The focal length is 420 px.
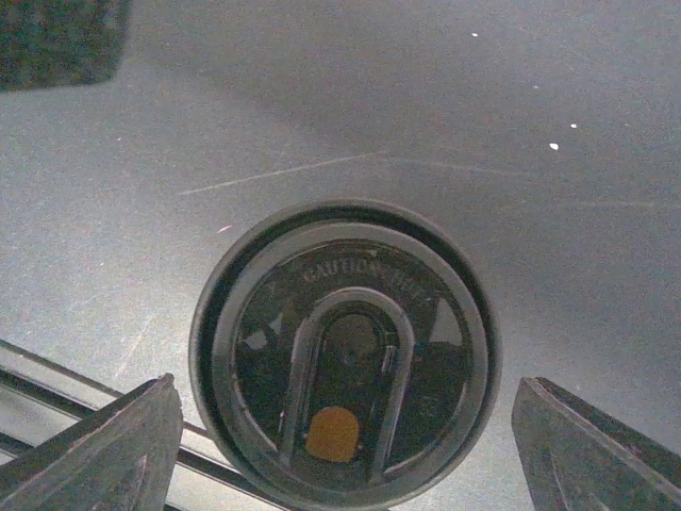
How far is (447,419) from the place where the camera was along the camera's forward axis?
0.105m

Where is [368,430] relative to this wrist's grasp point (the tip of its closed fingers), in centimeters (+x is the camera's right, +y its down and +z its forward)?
(0.5, 1.0, 0.9)

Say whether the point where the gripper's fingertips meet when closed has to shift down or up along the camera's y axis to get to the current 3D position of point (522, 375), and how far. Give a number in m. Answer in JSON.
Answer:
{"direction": "down", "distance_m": 0.032}

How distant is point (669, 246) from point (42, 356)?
0.355 meters

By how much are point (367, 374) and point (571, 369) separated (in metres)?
0.179

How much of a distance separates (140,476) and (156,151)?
0.189 meters

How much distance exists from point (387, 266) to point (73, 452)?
7.5 cm

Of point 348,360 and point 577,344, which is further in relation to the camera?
point 577,344

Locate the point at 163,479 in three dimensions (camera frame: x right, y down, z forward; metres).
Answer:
(-0.036, 0.046, 0.086)

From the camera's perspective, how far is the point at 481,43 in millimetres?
242

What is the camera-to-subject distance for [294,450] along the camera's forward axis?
0.335 feet

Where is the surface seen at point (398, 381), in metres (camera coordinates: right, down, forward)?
(0.016, 0.031, 0.105)

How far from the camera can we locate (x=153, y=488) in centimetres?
8.3

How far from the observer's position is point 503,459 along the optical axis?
22.6cm

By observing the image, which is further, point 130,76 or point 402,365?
point 130,76

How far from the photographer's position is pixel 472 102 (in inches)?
9.42

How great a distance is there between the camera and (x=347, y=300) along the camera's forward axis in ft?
0.349

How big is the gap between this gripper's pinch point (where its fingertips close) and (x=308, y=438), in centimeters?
1.8

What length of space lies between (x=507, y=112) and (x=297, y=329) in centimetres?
20.0

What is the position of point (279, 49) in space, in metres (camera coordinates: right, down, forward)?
(-0.032, -0.118, 0.236)

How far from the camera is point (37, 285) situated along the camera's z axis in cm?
22.1

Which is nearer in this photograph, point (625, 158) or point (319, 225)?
point (319, 225)

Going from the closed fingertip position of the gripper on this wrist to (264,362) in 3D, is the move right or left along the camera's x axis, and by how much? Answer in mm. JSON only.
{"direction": "left", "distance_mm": 21}

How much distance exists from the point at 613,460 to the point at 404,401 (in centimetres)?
5.1

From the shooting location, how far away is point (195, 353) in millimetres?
113
